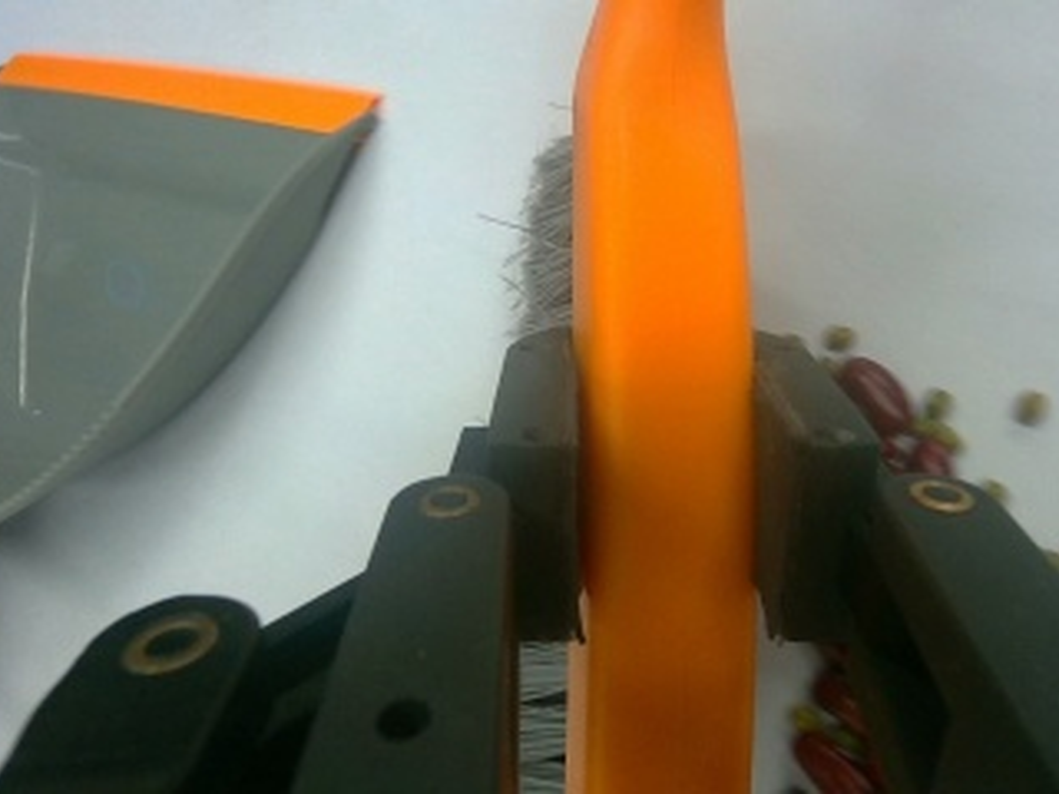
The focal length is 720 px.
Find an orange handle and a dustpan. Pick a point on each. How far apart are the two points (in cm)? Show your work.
Orange handle: pixel (663, 663), depth ~ 8.3 cm
Dustpan: pixel (117, 186), depth ~ 22.5 cm
Difference across the image ~ 18.6 cm
Depth difference = 22.5 - 8.3 = 14.2 cm
Straight-line distance = sqrt(difference across the image**2 + depth difference**2) = sqrt(18.6**2 + 14.2**2) = 23.4 cm
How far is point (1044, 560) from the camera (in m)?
0.06
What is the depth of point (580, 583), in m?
0.09
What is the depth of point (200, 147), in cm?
21.1
